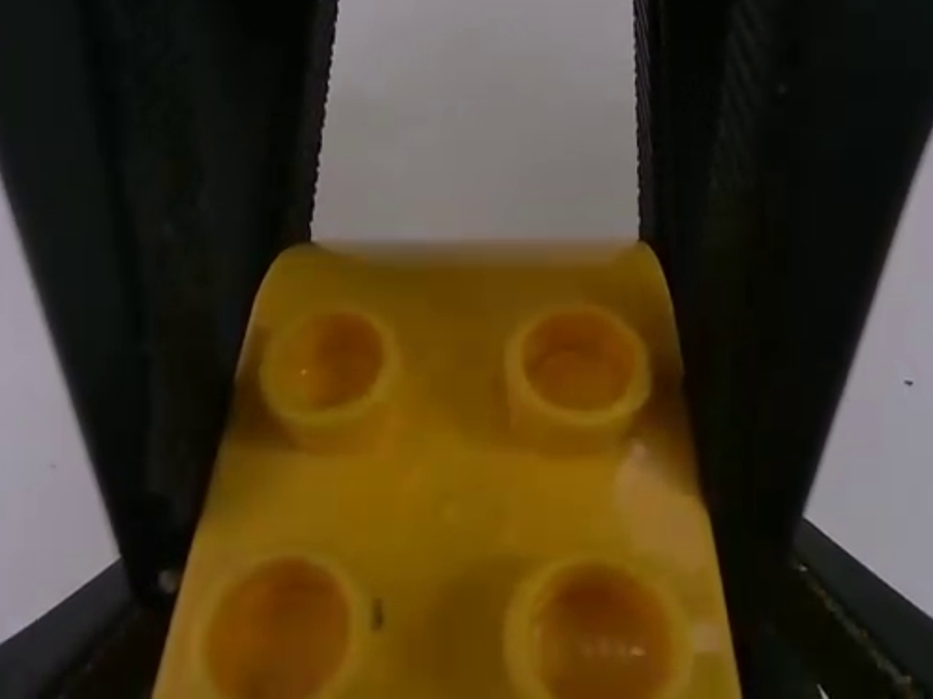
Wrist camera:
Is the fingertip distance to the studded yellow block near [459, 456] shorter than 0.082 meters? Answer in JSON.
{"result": true}
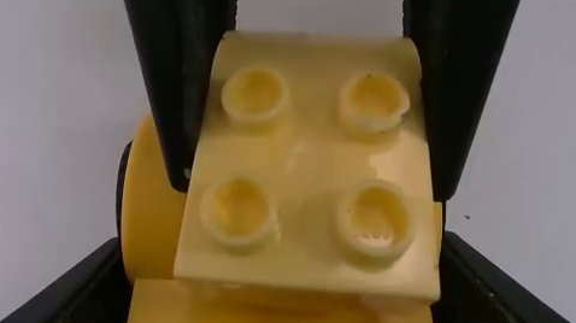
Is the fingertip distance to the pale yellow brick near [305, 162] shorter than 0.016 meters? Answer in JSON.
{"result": false}
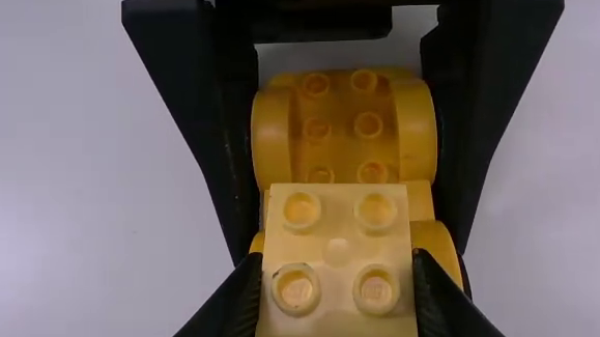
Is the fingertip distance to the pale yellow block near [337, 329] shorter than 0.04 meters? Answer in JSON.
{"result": true}
